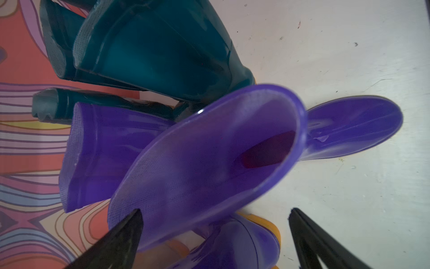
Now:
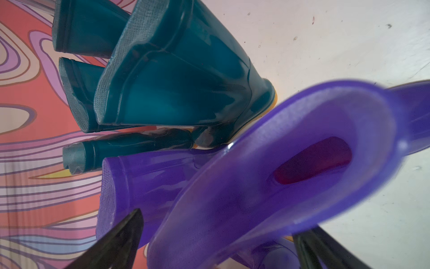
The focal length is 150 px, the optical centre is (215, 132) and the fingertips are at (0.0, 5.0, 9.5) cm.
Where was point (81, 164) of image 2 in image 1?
[52, 110]
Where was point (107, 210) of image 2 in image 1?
[73, 155]
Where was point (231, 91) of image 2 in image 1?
[211, 70]
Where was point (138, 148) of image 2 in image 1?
[114, 106]
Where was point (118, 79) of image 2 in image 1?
[101, 27]
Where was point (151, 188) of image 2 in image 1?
[121, 142]
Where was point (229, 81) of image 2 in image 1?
[210, 59]
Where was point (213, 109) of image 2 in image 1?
[195, 86]
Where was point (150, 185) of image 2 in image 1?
[120, 138]
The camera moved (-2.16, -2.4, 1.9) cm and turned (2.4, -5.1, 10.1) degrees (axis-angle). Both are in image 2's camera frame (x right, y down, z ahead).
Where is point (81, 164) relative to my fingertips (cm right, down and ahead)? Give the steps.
Match in image 1: (52, 110)
Lens distortion: small, but non-square pixels can throw off triangulation
Estimated depth ≈ 23.2 cm
Right of the camera ≈ -20.7 cm
Down from the camera ≈ 4.6 cm
Offset = (right, down, depth) - fingertips = (-20.7, 4.6, 23.2) - (0.0, 5.0, 9.5) = (-20.7, -0.4, 13.7) cm
Between the fingers? no
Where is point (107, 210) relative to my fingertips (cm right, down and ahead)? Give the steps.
Match in image 1: (73, 155)
Lens distortion: small, but non-square pixels can throw off triangulation
Estimated depth ≈ 17.0 cm
Right of the camera ≈ -12.3 cm
Down from the camera ≈ 8.3 cm
Offset = (right, down, depth) - fingertips = (-12.3, 8.3, 17.0) - (0.0, 5.0, 9.5) = (-12.3, 3.3, 7.5) cm
Between the fingers? no
